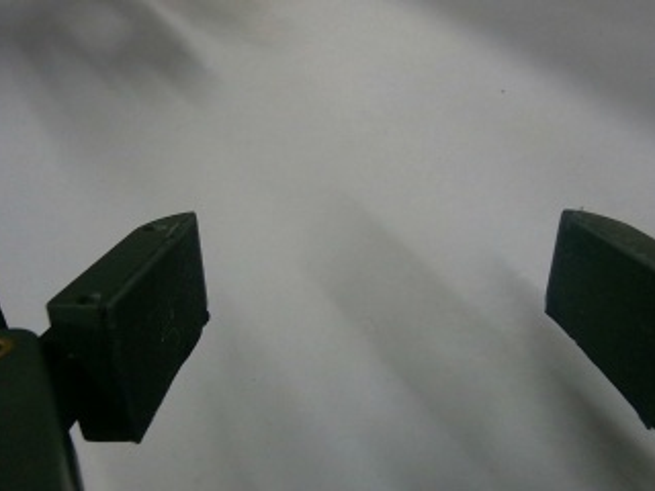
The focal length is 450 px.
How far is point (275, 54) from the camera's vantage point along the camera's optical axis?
194 millimetres

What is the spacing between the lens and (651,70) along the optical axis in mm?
131

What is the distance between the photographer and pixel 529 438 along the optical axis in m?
0.104

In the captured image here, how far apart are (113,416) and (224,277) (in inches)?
3.44

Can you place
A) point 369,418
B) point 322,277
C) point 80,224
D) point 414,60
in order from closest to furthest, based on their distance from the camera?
point 369,418
point 322,277
point 414,60
point 80,224

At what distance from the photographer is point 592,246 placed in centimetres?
8.1

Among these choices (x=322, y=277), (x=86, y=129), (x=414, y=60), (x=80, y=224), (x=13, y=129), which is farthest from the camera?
(x=13, y=129)

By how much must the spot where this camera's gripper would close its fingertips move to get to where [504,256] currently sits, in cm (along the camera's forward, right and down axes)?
(1.2, 3.7, -0.3)

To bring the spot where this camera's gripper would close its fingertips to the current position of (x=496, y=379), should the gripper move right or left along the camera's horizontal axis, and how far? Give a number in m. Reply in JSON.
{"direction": "right", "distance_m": 0.030}

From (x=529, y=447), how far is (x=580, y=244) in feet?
0.170

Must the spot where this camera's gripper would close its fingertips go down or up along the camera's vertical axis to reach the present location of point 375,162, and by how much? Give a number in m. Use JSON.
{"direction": "up", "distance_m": 0.035}

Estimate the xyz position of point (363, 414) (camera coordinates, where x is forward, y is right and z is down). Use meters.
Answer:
(0.120, 0.010, 0.046)

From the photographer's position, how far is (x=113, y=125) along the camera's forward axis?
21.5 centimetres

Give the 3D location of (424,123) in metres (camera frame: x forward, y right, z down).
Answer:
(0.152, 0.034, -0.042)

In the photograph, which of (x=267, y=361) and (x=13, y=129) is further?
(x=13, y=129)

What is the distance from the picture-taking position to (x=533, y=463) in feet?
0.333

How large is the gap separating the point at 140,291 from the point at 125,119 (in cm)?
16.9

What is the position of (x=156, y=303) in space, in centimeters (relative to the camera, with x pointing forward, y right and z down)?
(7.8, -2.9, 1.0)

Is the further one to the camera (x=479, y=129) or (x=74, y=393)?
(x=479, y=129)

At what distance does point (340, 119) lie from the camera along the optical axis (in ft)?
0.545

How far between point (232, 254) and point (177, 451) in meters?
0.064

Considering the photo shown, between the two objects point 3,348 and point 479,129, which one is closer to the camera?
point 3,348

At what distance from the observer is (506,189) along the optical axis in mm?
132

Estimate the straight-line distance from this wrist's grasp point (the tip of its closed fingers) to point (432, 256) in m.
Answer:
0.027

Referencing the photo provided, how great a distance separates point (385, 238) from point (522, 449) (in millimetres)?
68

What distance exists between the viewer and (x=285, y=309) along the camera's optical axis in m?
0.142

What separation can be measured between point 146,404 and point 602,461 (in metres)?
0.097
